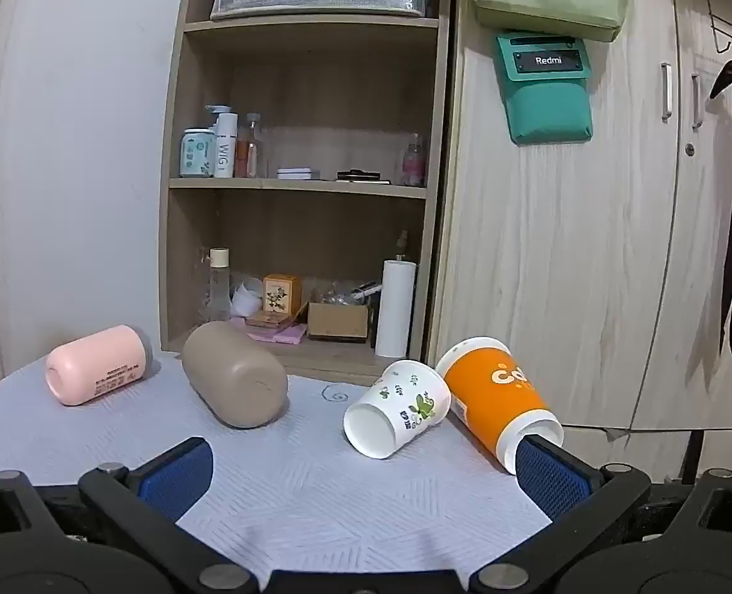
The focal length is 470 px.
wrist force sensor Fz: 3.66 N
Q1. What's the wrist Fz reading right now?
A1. The wrist Fz reads 3.66 N.

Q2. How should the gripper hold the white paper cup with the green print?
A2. Gently, so it doesn't crush

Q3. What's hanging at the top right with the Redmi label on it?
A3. It's a green fabric pouch.

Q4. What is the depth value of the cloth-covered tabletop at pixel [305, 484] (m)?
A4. 0.329 m.

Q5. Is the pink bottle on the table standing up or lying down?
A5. Lying on its side

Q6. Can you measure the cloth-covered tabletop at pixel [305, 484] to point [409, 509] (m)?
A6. 0.079 m.

